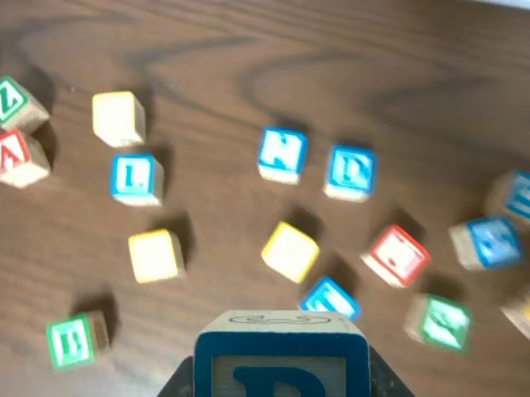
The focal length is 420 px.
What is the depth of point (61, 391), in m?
0.32
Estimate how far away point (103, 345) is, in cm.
30.9
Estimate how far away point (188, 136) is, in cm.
33.9
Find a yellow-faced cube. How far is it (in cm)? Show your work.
Pixel: (292, 251)
Opposite edges: (270, 239), (312, 266)
Span in the image = √((312 − 270)² + (266 − 239)²) = 50 px
True span ≈ 3.4 cm
Distance from the camera = focal length × true span ÷ span in the image = 420 × 3.4 ÷ 50 = 28.6 cm
